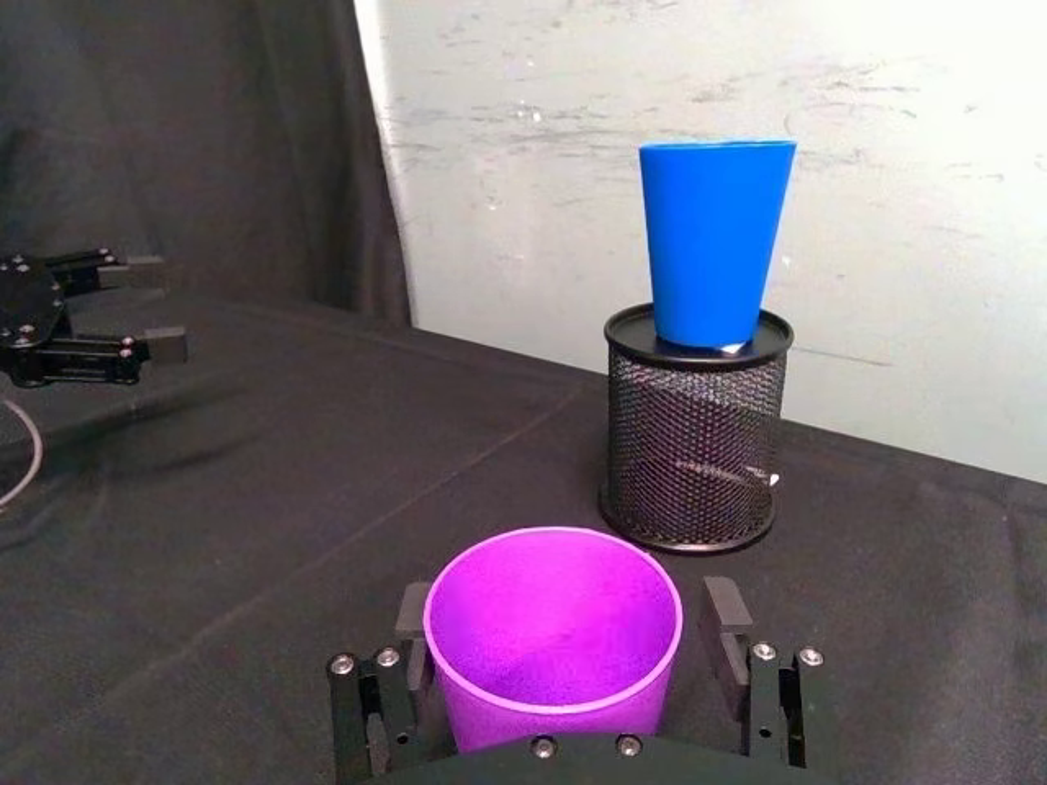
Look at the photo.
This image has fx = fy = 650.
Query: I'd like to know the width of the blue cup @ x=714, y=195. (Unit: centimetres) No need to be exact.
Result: ~5 centimetres.
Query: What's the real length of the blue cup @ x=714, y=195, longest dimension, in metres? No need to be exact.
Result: ~0.09 metres.
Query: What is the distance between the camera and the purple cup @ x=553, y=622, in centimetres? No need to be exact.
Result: ~19 centimetres.
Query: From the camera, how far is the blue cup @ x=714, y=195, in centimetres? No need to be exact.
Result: ~25 centimetres.
